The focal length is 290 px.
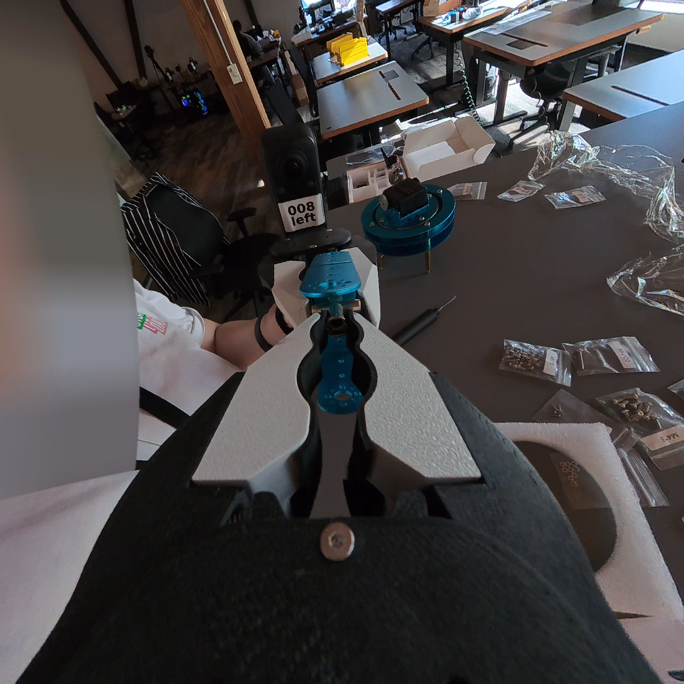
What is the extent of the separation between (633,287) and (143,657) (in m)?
0.440

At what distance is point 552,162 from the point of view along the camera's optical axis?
440mm

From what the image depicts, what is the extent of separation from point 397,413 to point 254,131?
3.700 meters

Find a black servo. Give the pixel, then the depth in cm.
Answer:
[405, 196], 34.8 cm

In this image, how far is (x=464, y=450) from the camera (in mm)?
70

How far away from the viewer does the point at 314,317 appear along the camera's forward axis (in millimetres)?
126

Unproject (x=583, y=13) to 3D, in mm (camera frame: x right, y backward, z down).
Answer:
(1758, -2091, -2394)

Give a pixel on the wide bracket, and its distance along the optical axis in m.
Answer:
[329,277], 0.150 m

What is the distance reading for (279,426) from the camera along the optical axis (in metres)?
0.077

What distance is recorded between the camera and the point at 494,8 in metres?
2.779

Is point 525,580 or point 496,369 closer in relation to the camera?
point 525,580

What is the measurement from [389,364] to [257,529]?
0.206 ft

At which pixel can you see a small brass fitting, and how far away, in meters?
[336, 325], 0.134 meters

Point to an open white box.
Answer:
(447, 148)

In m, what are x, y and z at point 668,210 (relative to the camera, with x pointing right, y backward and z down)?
(0.388, -0.341, -0.156)

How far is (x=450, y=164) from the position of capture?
117.7 centimetres

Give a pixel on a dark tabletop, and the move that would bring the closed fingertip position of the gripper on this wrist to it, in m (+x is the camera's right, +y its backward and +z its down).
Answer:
[555, 281], offset (0.254, -0.187, -0.058)

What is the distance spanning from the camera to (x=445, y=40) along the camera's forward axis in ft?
9.883

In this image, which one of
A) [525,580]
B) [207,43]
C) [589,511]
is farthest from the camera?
[207,43]

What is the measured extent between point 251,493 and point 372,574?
0.030 metres

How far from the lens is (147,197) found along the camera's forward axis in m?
1.605

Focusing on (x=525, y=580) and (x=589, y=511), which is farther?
(x=589, y=511)

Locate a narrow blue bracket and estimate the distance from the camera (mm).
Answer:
(338, 377), 147 mm
